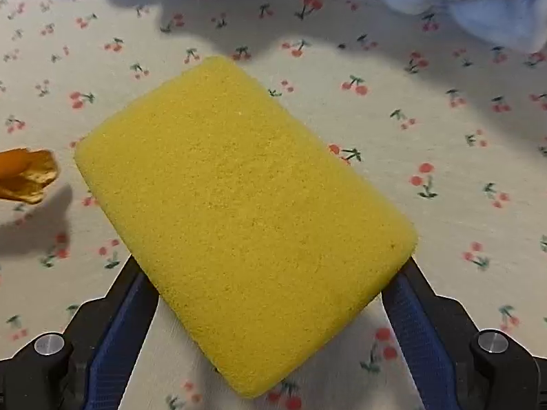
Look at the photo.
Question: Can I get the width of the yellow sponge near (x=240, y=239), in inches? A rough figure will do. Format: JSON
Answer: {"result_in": 2}

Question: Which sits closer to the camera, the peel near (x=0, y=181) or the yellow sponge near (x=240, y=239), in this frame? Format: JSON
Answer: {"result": "yellow sponge"}

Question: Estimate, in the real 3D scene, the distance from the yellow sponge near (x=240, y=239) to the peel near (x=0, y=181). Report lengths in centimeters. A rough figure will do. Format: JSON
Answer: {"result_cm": 13}

